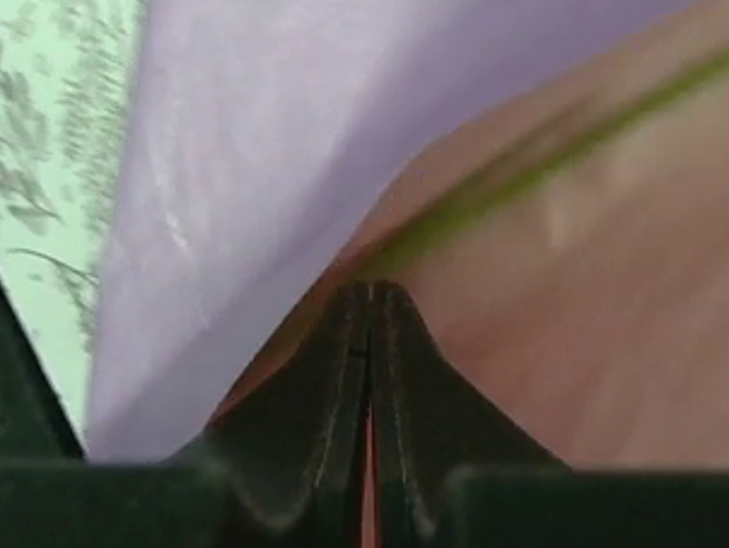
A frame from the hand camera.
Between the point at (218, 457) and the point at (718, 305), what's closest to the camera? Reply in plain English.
Going with the point at (218, 457).
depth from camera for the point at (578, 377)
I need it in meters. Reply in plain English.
Depth: 0.250 m.
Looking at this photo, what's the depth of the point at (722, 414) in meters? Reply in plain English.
Somewhere near 0.237 m.
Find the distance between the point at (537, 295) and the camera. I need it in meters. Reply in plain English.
Close to 0.253 m.
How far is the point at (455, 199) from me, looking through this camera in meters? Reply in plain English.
It's roughly 0.257 m from the lens.
